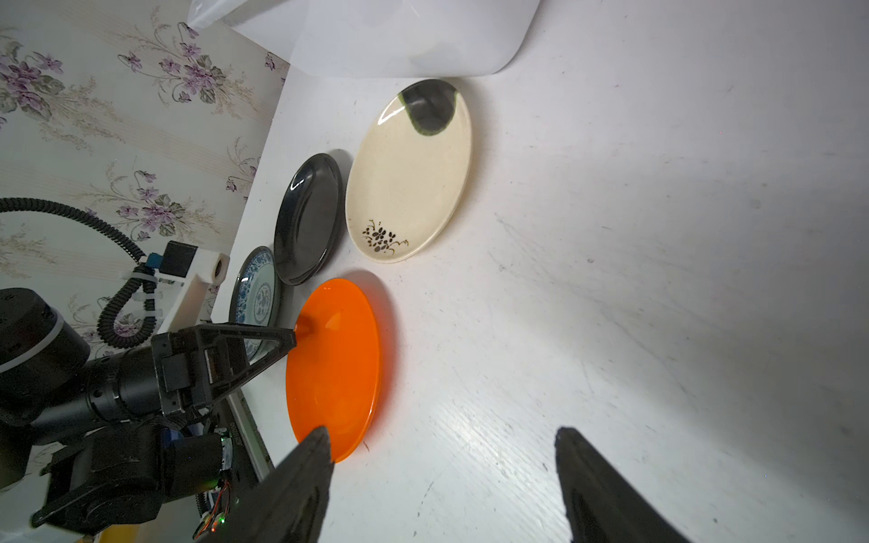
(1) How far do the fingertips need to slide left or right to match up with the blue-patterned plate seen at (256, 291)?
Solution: 266 millimeters to the left
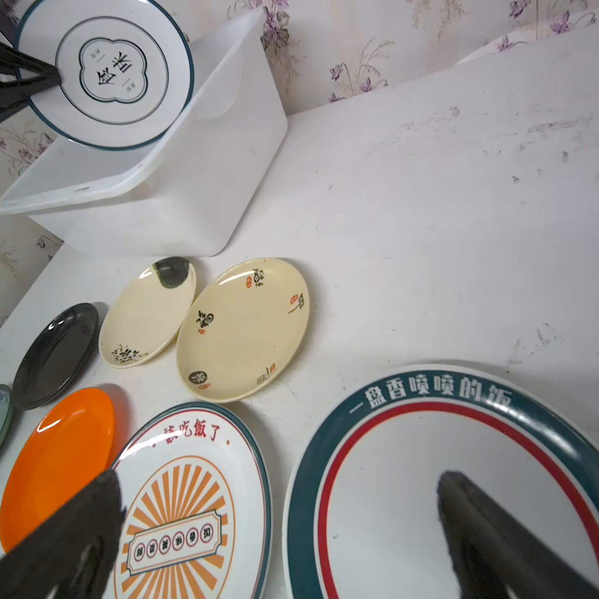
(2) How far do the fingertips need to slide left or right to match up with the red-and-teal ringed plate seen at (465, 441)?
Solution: 117 millimeters to the right
